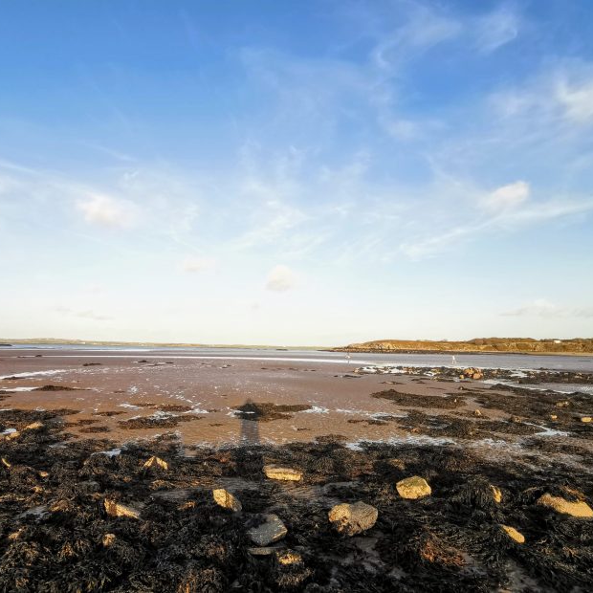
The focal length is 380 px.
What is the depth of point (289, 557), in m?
4.160
